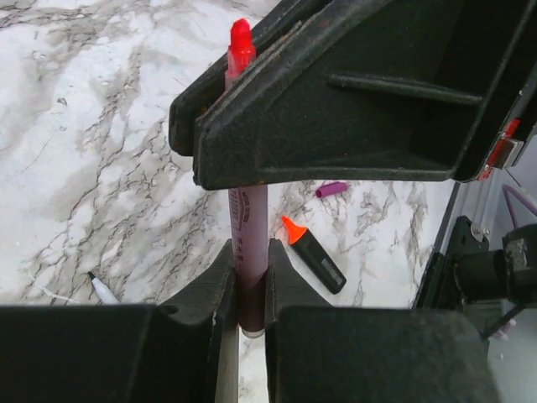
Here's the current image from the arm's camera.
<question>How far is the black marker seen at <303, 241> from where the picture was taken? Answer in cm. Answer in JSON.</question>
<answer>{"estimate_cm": 33.4}</answer>
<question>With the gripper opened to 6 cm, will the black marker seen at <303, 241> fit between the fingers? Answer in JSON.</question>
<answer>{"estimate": true}</answer>
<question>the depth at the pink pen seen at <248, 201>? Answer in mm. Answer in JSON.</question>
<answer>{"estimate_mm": 90}</answer>
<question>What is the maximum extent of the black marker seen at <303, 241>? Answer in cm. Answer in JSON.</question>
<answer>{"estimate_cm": 9.8}</answer>
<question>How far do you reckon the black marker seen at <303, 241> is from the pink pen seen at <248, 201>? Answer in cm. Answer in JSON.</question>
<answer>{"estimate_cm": 25.0}</answer>
